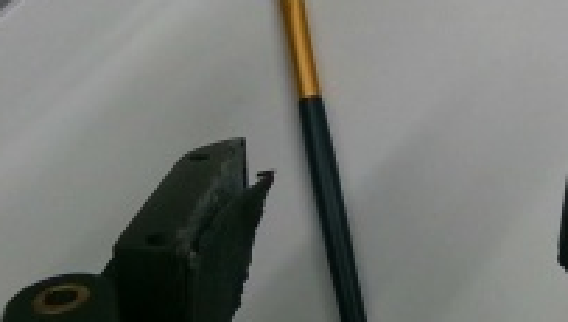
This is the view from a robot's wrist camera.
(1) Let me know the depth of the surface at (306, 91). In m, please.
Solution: I'd say 0.184 m.
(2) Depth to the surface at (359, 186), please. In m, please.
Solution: Its depth is about 0.177 m.
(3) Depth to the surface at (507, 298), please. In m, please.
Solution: Approximately 0.164 m.
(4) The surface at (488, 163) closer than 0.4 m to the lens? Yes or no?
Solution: yes
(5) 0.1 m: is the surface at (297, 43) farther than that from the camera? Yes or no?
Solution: yes
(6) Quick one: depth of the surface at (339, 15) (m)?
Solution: About 0.193 m from the camera.
